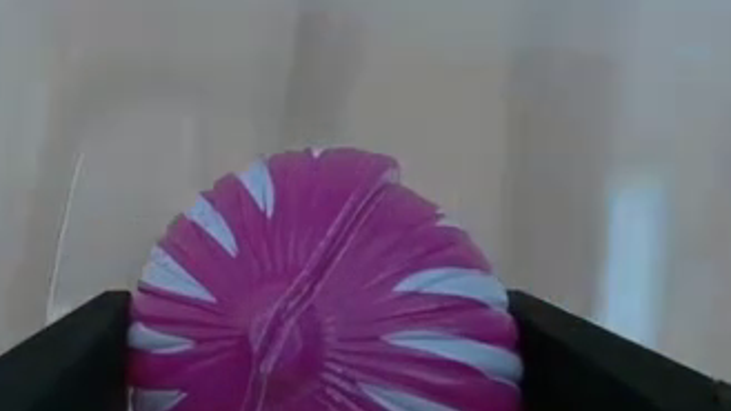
Order point [587, 145] and point [49, 47] by distance to the camera: which is closest? Answer in JSON.
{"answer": "point [49, 47]"}
Estimate the camera's range to point [694, 78]. Answer in cm. Answer in JSON.
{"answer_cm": 17}
distance camera point [558, 87]
Answer in cm. Answer in JSON.
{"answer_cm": 16}
Tell me the distance between the camera and point [674, 249]. Answer in cm. Answer in JSON.
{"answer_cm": 16}
Between point [558, 96] and point [247, 187], which is nearer the lens? Answer in JSON.
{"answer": "point [247, 187]"}
